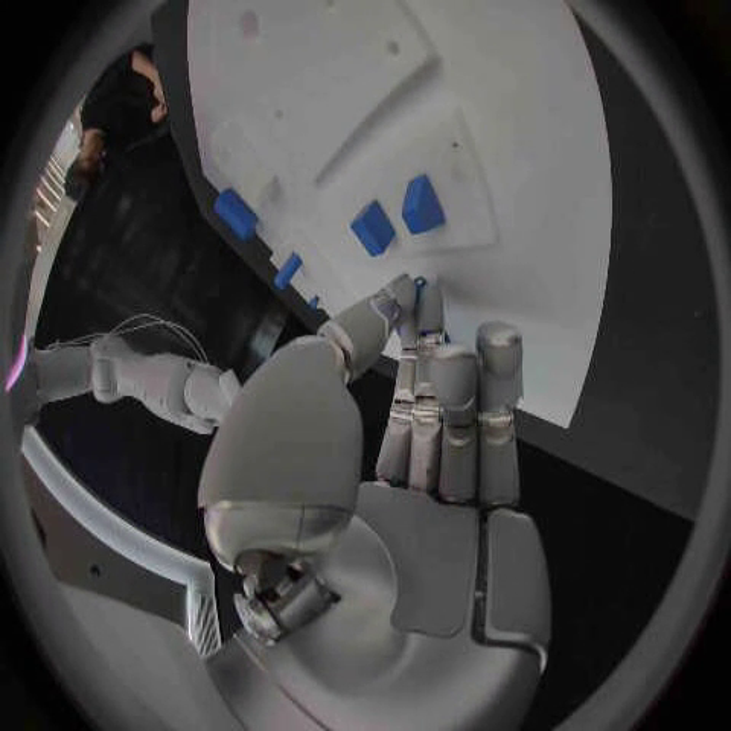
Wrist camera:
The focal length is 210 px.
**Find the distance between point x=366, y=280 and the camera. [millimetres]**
Estimated at 194 millimetres.

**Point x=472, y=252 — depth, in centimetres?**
About 10 centimetres.

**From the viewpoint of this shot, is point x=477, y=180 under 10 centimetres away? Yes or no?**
Yes.

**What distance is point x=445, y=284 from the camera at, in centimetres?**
Point x=445, y=284 sits about 13 centimetres away.

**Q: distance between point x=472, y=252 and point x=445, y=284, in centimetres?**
Straight line: 3 centimetres.

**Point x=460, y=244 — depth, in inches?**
It's about 3 inches away.

